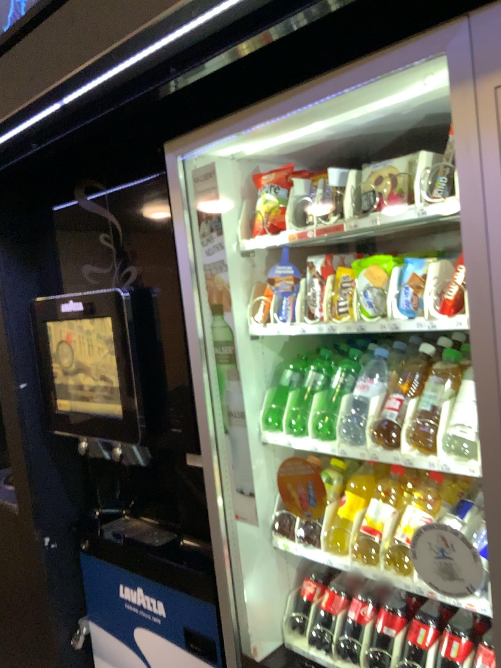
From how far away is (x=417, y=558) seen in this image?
38.8 inches

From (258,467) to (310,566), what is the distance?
12.2 inches

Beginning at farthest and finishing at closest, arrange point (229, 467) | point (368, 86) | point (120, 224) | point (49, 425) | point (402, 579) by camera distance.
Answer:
point (49, 425)
point (120, 224)
point (229, 467)
point (402, 579)
point (368, 86)

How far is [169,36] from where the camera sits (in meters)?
0.85

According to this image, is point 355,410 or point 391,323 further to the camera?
point 355,410

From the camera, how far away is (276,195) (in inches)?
53.0

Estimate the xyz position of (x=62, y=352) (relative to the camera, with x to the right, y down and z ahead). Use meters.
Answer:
(-0.56, 0.08, 1.70)

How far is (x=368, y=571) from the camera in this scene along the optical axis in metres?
1.24

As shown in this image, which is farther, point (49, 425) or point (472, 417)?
point (49, 425)

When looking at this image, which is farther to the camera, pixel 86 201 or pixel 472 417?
pixel 86 201

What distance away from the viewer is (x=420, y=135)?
1.33 metres

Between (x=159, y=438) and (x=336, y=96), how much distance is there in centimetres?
94

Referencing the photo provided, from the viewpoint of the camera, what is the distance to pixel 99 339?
5.16ft

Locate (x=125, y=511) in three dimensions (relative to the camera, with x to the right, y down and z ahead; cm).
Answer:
(-41, 61, 184)

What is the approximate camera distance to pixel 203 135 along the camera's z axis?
1.18 meters

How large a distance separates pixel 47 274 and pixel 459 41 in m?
1.36

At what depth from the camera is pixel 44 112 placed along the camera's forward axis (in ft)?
3.64

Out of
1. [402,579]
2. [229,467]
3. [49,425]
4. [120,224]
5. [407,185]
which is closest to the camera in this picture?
[407,185]

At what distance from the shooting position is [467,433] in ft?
3.43

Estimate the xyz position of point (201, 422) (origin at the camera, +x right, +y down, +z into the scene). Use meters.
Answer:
(-0.12, 0.23, 1.34)

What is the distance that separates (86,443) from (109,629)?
0.59 meters

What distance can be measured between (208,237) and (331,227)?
0.89 feet

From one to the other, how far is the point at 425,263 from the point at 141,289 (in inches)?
28.2
